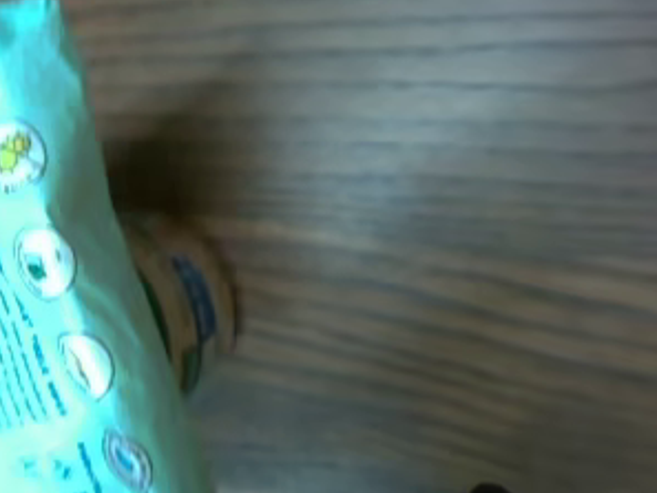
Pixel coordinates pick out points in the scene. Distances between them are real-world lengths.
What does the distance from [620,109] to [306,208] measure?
0.298 ft

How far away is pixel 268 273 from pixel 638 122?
11.2cm

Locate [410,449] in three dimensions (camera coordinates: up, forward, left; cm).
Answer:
(-6.2, 22.5, -2.4)

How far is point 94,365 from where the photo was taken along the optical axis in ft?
0.391

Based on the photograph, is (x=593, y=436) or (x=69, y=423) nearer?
(x=69, y=423)

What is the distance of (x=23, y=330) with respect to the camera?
0.120m

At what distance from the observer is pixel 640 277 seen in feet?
0.692

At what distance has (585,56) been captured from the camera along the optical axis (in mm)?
208

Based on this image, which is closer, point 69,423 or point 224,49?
point 69,423

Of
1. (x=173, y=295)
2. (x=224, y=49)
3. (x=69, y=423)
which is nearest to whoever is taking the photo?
(x=69, y=423)

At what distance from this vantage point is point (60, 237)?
11.8cm

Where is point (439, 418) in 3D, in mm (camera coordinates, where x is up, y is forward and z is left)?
(-52, 223, -32)

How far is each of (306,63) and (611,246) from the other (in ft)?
0.333

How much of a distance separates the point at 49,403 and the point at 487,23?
0.158 metres

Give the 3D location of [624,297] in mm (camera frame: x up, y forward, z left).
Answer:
(-14, 212, -81)

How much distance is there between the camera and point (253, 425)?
23.2cm

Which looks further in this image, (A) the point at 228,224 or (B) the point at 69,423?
(A) the point at 228,224

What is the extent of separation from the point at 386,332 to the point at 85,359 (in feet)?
0.390

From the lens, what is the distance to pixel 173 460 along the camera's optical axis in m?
0.126

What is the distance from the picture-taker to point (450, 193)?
0.709 ft

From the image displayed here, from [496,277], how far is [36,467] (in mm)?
141

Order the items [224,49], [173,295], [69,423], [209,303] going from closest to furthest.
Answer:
[69,423], [173,295], [209,303], [224,49]

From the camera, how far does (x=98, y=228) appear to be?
128 millimetres
